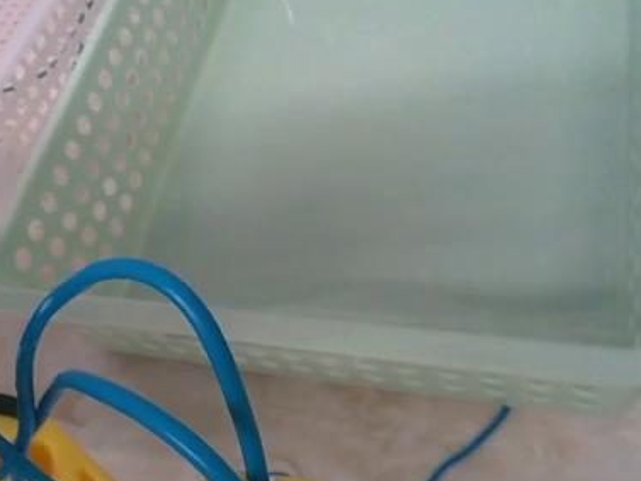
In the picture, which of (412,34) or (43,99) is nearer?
(43,99)

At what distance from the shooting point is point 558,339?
268mm

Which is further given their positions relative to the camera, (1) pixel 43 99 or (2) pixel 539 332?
(1) pixel 43 99

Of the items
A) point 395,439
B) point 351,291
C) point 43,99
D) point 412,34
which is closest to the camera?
point 395,439

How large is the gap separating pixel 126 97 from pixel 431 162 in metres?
0.159

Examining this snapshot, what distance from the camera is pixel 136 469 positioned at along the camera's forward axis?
28.9cm

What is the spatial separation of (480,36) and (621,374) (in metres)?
0.231

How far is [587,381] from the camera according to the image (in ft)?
0.591

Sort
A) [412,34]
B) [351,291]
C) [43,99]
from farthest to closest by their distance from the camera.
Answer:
[412,34] > [43,99] > [351,291]

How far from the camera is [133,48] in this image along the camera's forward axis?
348 mm

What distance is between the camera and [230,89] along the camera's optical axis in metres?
0.396

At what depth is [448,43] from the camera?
0.365m

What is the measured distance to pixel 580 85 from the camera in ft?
1.071

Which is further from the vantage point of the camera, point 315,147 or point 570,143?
point 315,147

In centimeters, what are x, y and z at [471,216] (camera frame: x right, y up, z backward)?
(6.7, 1.0, -30.7)

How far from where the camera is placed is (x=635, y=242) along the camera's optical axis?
25.1 cm

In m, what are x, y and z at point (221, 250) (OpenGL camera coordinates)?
(-0.050, -0.005, -0.337)

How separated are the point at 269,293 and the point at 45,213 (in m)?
0.109

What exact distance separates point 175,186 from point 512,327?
0.194 meters

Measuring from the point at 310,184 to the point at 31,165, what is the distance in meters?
0.134

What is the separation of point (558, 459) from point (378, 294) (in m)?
0.098

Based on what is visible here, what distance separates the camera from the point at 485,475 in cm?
25.1

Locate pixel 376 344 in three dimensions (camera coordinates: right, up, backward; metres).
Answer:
(0.016, -0.031, -0.201)
